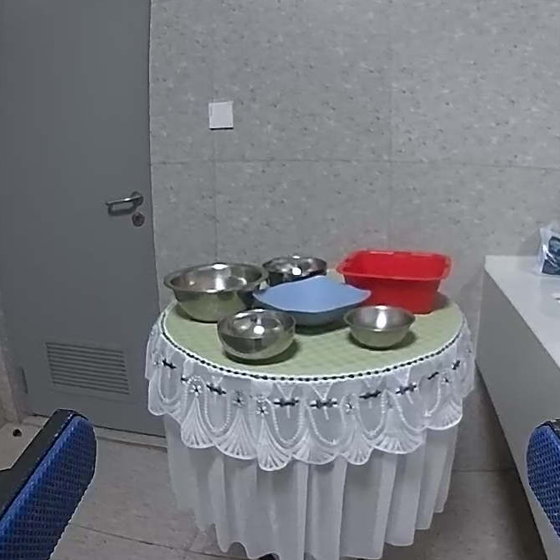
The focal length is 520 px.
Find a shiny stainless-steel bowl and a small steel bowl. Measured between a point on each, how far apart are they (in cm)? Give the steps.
Shiny stainless-steel bowl: pixel (258, 333), depth ≈ 83.7 cm
Small steel bowl: pixel (374, 326), depth ≈ 86.2 cm
Offset in the image plane ≈ 19.1 cm
Depth offset = 86.2 - 83.7 = 2.5 cm
Straight-line distance = sqrt(offset in the image plane^2 + depth offset^2) = sqrt(19.1^2 + 2.5^2) = 19.3 cm
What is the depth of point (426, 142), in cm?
151.4
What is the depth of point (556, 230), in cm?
147.1
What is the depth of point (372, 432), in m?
0.76
